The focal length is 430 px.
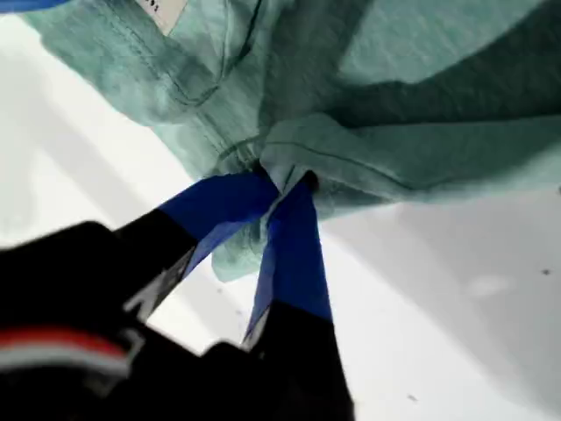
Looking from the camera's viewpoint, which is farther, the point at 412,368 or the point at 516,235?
the point at 412,368

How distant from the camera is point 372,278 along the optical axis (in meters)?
0.164

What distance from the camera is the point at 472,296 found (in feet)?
0.468

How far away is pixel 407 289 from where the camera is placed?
0.157m

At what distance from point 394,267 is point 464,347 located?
0.040 m

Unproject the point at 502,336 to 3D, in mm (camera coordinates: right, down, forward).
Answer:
(76, 43, 147)

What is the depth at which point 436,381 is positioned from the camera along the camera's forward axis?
7.03 inches

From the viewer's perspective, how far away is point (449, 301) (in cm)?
14.9

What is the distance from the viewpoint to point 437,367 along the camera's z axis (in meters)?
0.173

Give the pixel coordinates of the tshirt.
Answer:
[421,53]

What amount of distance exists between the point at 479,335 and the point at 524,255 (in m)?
0.040

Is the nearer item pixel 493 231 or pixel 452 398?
pixel 493 231

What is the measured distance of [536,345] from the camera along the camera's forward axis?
0.141 meters

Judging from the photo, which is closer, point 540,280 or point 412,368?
point 540,280

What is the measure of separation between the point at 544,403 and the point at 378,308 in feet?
0.215

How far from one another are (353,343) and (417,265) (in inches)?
2.52

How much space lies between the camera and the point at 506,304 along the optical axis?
0.138 metres

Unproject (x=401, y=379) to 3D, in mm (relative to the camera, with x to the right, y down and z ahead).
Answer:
(54, 75, 191)
